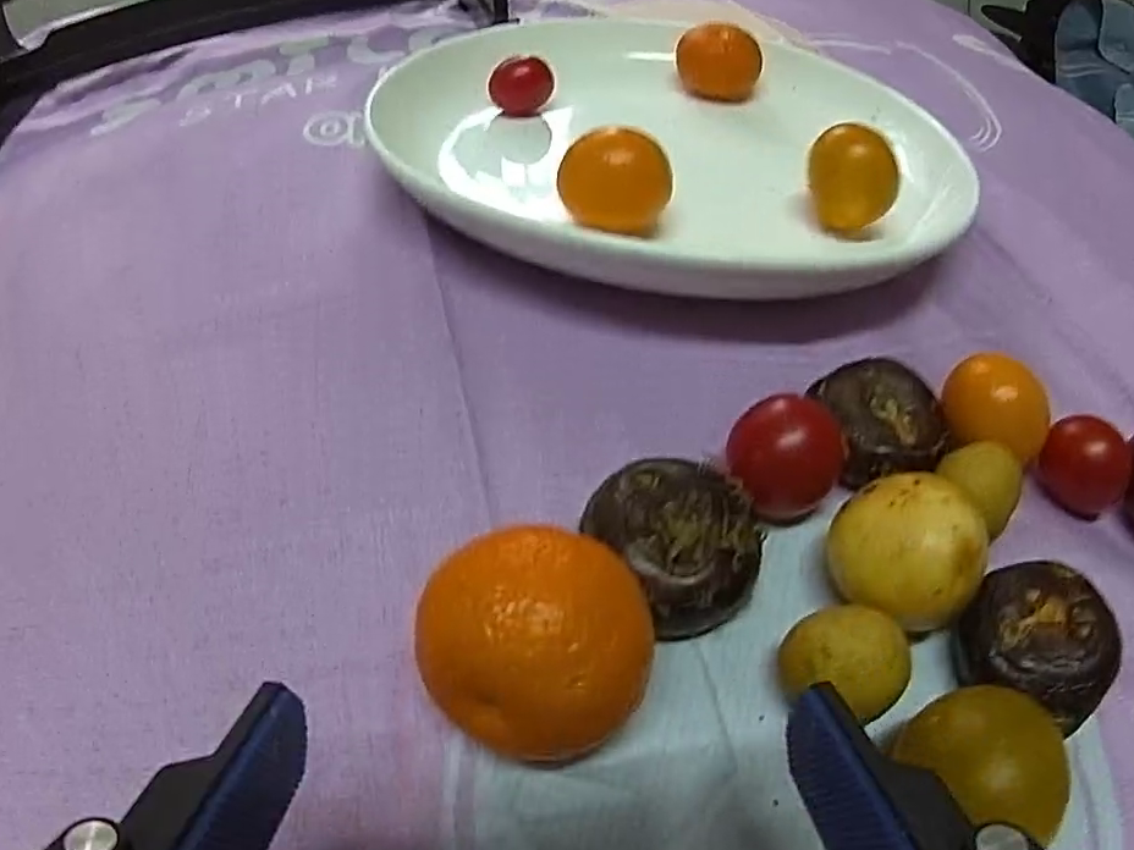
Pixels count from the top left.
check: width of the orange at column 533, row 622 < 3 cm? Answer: no
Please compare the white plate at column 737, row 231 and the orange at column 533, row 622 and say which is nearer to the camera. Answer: The orange is nearer the lens.
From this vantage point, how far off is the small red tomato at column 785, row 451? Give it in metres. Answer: Close to 0.17 m.
